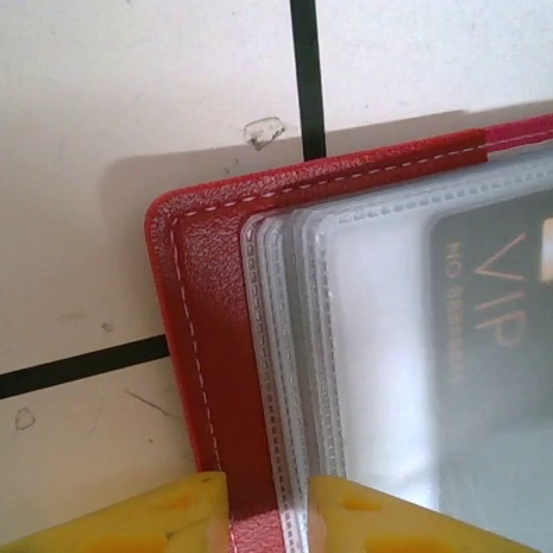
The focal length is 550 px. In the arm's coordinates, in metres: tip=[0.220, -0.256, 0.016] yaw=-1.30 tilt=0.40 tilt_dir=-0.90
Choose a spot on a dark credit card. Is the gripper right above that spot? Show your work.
Dark credit card: pixel (514, 366)
Where the gripper would land: (266, 497)
Error right in the picture ≈ 0.043 m
Error up in the picture ≈ 0.020 m
Picture right, in the arm's axes = (cos(yaw), sin(yaw)) = (cos(-1.30), sin(-1.30)) = (0.267, -0.964)
Picture up, in the arm's axes = (-sin(yaw), cos(yaw)) = (0.964, 0.267)
Move = error right × picture right + error up × picture up = 0.043 × (0.267, -0.964) + 0.020 × (0.964, 0.267) = (0.031, -0.036) m
New position = tip + move = (0.220, -0.256) + (0.031, -0.036) = (0.251, -0.292) m
Distance to move = √(0.031² + (-0.036)²) = 0.048 m
Lined up (within 0.02 m)? 0.048 ≥ 0.02, so no
